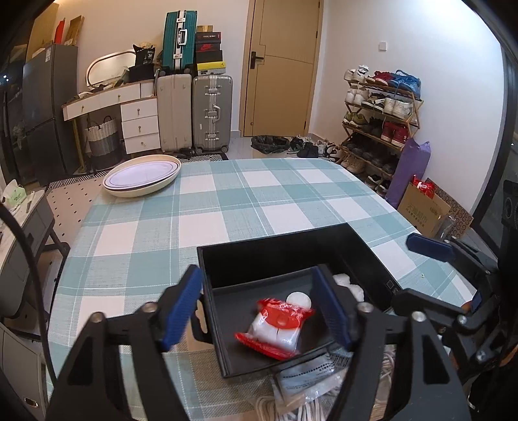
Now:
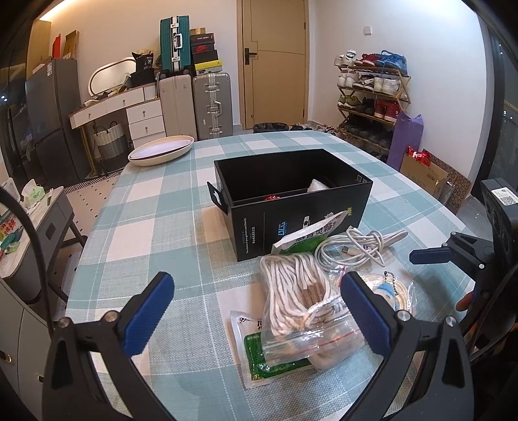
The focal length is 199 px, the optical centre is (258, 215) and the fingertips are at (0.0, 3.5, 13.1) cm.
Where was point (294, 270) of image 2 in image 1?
[295, 417]
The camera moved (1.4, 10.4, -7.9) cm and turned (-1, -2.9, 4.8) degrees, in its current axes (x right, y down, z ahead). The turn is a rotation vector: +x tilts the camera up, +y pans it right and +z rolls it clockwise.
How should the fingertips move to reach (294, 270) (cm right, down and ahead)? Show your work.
Match in image 1: (295, 417)
Lens distortion: too large to triangulate
Estimated depth ≈ 16.2 cm
Right of the camera ≈ 3.1 cm
Down from the camera ≈ 4.7 cm
Offset = (right, down, depth) − fingertips = (3.1, 4.7, 16.2) − (0.0, 3.5, 13.1) = (3.1, 1.2, 3.1) cm
Between the fingers? no
